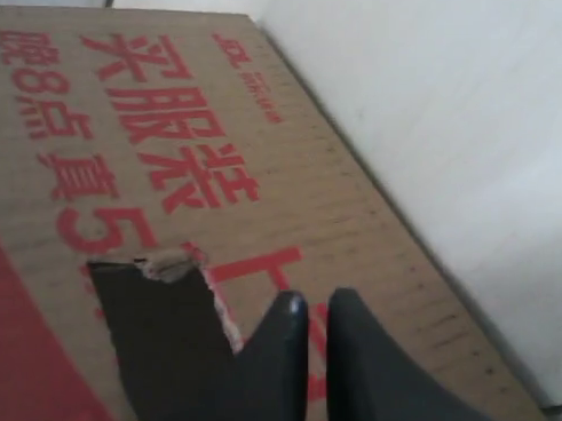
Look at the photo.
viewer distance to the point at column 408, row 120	8.1 in
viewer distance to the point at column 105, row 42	8.4 in
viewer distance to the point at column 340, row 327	3.8 in
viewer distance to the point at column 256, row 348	3.6 in
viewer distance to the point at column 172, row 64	8.7 in
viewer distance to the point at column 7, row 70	7.5 in
